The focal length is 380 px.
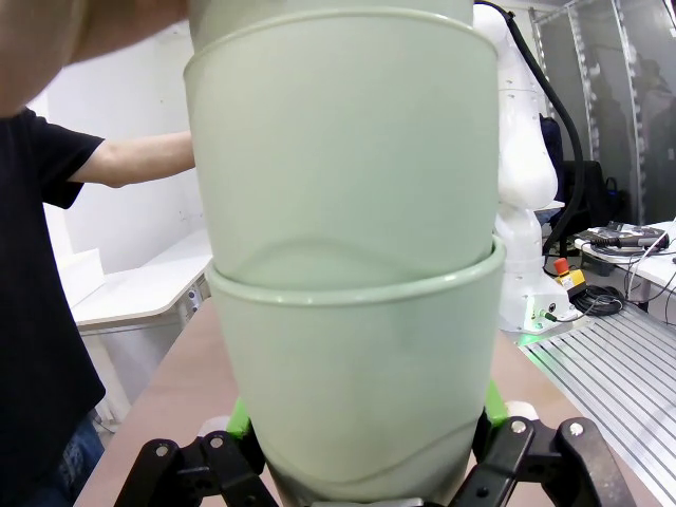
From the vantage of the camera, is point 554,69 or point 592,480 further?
point 554,69

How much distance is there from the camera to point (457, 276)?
78mm

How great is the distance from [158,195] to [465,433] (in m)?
3.19

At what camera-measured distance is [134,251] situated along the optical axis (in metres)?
2.32

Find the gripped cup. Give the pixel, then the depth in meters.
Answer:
[355, 391], 0.080 meters

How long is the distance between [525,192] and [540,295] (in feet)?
0.84

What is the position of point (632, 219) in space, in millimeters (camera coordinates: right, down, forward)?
(2658, -389, 2754)

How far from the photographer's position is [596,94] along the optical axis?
274.3 centimetres

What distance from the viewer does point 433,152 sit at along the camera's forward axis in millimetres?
69

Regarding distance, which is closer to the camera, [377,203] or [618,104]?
[377,203]

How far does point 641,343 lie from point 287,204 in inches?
35.81

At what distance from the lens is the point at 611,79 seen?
2.48 metres

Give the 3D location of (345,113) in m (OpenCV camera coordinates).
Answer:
(0.001, -0.026, 0.064)

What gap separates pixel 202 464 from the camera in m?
0.09

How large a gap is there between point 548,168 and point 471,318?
0.75 metres

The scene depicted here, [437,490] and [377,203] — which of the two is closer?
[377,203]

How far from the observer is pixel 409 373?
8.0 cm

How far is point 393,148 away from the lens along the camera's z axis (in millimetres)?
66
